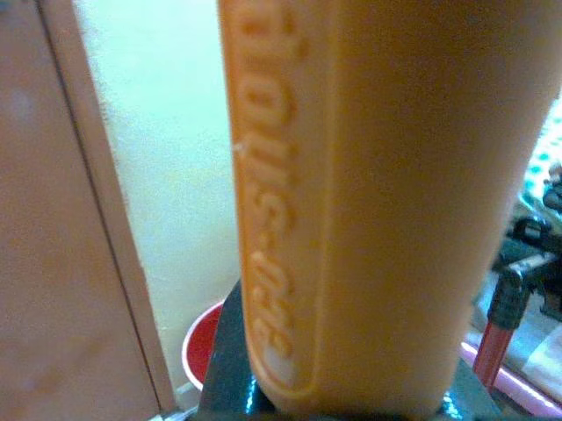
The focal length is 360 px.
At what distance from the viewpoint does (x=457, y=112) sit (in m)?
0.04

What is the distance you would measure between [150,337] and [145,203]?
11.92 inches

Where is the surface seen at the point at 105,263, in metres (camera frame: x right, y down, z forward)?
(-0.313, 0.095, 0.627)

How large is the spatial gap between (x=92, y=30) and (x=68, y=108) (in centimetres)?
11.3

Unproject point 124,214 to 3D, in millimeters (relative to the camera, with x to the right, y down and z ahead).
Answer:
(-273, 8, 610)

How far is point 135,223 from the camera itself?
0.64 meters

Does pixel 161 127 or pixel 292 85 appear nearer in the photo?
pixel 292 85

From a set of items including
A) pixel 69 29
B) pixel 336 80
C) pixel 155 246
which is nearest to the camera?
pixel 336 80

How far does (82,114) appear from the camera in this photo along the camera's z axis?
0.52 metres

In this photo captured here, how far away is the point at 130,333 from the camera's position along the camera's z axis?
72.3 cm

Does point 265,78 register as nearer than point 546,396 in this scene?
Yes

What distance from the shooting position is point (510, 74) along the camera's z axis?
3.8 cm

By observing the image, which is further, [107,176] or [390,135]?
[107,176]

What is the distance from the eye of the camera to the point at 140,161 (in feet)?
1.97

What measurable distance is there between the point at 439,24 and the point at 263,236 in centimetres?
3.6

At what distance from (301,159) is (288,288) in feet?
0.07

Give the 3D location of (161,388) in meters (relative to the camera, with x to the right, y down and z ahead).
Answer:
(-0.284, 0.414, 0.825)

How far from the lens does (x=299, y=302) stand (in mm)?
56

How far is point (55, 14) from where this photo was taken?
45.8 cm

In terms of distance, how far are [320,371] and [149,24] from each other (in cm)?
60.2

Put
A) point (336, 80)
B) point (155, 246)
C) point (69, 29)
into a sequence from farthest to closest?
point (155, 246)
point (69, 29)
point (336, 80)

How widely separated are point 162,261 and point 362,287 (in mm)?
711

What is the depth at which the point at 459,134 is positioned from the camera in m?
0.04
